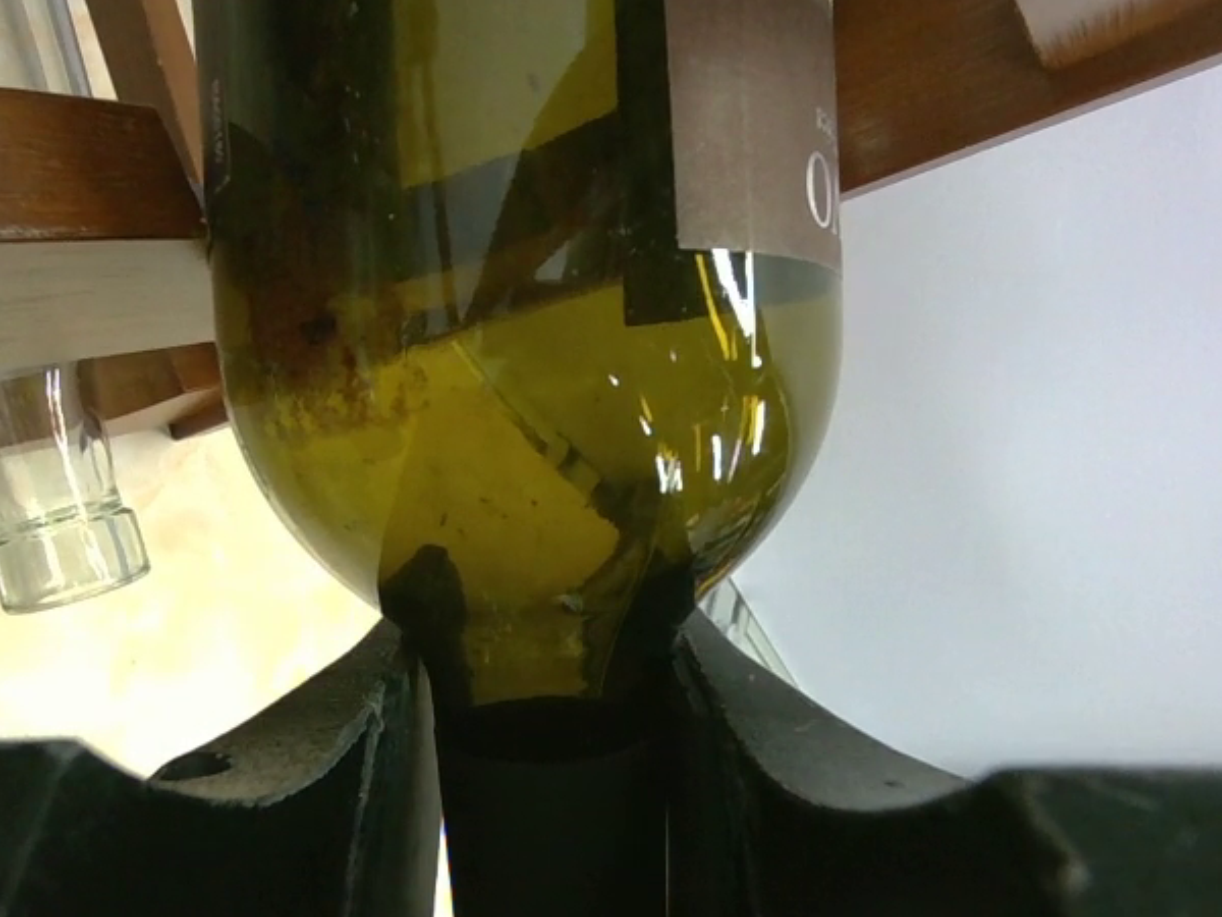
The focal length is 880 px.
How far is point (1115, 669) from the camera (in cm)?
48.7
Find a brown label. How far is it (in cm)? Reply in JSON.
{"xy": [746, 33], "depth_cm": 8.1}
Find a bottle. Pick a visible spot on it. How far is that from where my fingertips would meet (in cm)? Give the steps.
Where the fingertips would meet: pixel (548, 591), depth ≈ 14.9 cm
Bottle: pixel (524, 166), depth ≈ 8.0 cm
Forward = object depth - fingertip depth = 8.0 - 14.9 = -6.9 cm
Right of the fingertips ≈ -0.2 cm
Down from the fingertips ≈ -4.8 cm
Total distance = √(forward² + right² + down²) = √((-6.9)² + (-0.2)² + (-4.8)²) = 8.4 cm
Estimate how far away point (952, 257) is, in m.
0.358
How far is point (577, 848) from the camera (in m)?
0.101
